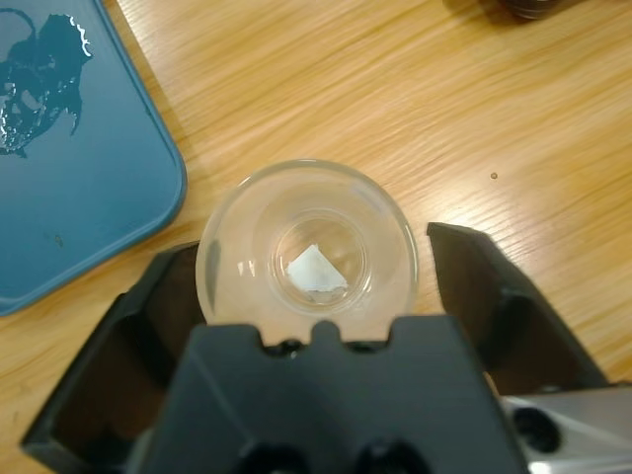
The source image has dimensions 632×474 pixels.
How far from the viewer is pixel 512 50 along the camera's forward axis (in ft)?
0.548

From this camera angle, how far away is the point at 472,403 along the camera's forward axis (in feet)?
0.143

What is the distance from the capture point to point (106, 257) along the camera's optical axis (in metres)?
0.180

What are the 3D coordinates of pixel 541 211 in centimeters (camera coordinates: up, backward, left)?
(2.6, -17.0, -12.7)

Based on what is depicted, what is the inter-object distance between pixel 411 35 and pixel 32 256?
27.1 centimetres

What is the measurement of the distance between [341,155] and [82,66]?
0.171 meters

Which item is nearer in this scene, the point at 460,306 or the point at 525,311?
the point at 525,311

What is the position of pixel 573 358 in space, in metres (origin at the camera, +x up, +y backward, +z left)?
(-0.022, -0.062, -0.054)

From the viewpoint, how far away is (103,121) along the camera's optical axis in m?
0.178

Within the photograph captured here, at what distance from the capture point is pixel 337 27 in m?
0.172

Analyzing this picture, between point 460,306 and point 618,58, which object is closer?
point 460,306

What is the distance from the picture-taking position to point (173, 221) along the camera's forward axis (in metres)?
0.181

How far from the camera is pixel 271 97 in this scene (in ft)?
0.575

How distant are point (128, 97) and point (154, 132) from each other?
2.7 cm

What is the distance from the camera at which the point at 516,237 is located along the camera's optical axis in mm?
171

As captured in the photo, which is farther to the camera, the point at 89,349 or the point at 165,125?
the point at 165,125

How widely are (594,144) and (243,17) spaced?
0.220 m

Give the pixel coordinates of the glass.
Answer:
(307,248)
